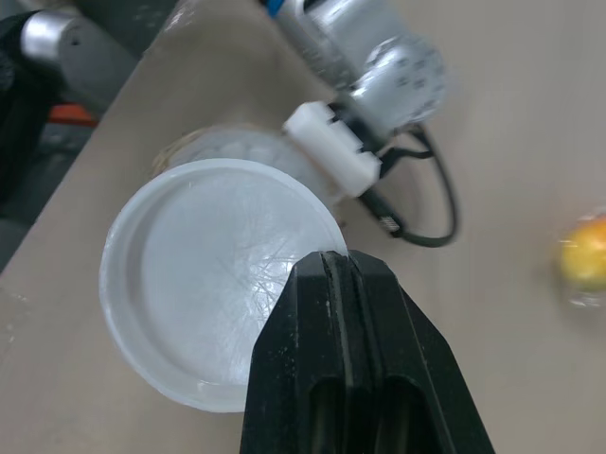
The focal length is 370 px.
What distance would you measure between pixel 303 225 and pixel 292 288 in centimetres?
3.4

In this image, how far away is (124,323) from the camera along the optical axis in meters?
0.10

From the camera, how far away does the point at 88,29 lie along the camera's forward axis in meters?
0.34

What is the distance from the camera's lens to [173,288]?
107 millimetres

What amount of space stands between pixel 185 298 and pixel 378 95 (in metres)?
0.17

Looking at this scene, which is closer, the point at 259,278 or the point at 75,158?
the point at 259,278

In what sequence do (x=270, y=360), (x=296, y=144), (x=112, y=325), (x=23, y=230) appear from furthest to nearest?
(x=23, y=230)
(x=296, y=144)
(x=112, y=325)
(x=270, y=360)

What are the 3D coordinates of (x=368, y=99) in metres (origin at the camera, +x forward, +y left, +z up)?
(0.223, -0.038, 0.078)

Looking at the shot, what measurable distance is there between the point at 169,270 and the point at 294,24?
194 millimetres

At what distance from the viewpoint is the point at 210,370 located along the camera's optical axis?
0.350 ft

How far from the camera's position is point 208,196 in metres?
0.10

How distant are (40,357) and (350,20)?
0.27m

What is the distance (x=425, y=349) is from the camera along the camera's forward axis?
0.06 m

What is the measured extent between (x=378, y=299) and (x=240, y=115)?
9.53 inches

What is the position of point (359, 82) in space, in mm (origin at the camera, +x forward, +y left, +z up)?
(228, -33, 90)

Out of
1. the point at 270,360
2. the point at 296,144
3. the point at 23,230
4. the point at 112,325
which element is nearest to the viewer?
the point at 270,360

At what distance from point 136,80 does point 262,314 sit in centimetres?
23.3

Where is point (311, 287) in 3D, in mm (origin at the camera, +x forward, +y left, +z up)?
(73, -1, -11)

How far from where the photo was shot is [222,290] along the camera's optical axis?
10.9 centimetres

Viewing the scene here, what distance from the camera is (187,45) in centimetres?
28.3

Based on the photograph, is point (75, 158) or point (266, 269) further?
point (75, 158)

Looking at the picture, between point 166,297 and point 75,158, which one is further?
point 75,158

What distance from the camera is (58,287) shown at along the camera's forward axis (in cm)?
22.4
